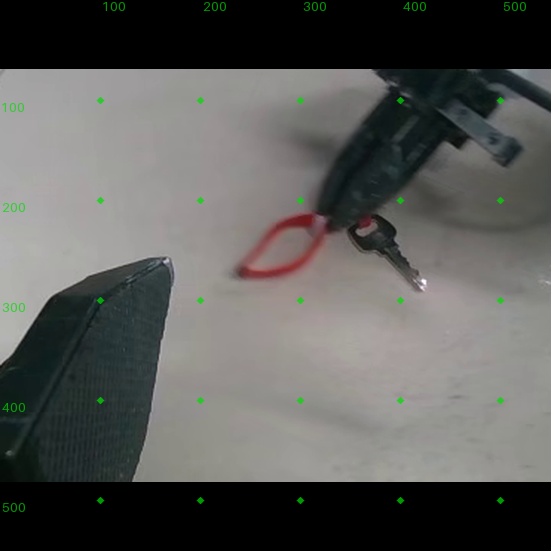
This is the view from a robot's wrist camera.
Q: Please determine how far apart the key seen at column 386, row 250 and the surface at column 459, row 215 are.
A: approx. 48 mm
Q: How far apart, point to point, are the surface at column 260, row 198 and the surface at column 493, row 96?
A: approx. 135 mm
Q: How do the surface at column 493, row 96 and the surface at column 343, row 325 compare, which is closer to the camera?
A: the surface at column 493, row 96
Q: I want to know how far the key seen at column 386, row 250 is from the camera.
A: approx. 291 mm
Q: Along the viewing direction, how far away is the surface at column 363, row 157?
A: approx. 280 mm
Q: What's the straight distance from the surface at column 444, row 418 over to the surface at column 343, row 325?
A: approx. 62 mm
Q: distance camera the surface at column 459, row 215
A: approx. 304 mm
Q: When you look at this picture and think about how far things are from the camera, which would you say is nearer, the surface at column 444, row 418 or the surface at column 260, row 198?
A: the surface at column 444, row 418
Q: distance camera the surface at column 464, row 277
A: approx. 285 mm
